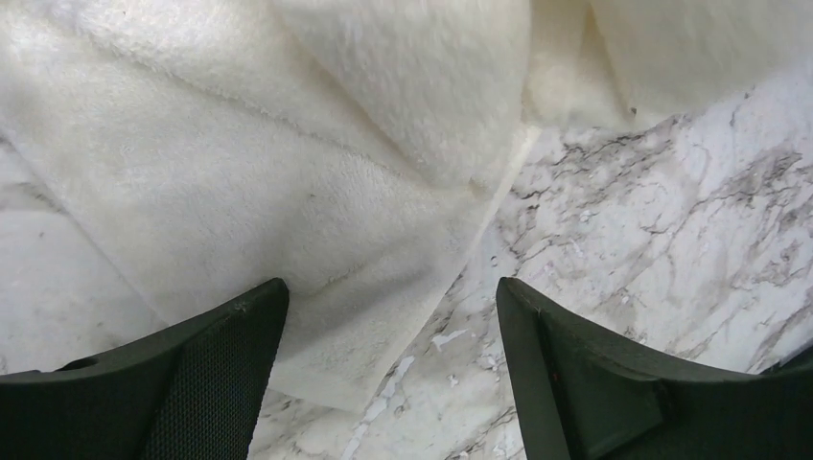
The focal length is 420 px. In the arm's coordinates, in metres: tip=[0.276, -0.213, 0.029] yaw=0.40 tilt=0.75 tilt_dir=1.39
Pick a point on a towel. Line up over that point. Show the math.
Towel: at (255, 141)
Spot straight below the gripper: (371, 271)
Gap right in the image ≈ -0.038 m
Gap up in the image ≈ 0.051 m
Image right, in the arm's axes = (cos(yaw), sin(yaw)) = (cos(0.40), sin(0.40)) = (0.921, 0.389)
Image up, in the arm's axes = (-sin(yaw), cos(yaw)) = (-0.389, 0.921)
Move = gap right × image right + gap up × image up = -0.038 × (0.921, 0.389) + 0.051 × (-0.389, 0.921) = (-0.055, 0.032) m
Goal = tip + move = (0.276, -0.213) + (-0.055, 0.032) = (0.221, -0.181) m
Length of the move = √((-0.055)² + 0.032²) = 0.064 m
Lined up before the move (within 0.02 m)? 0.064 ≥ 0.02, so no
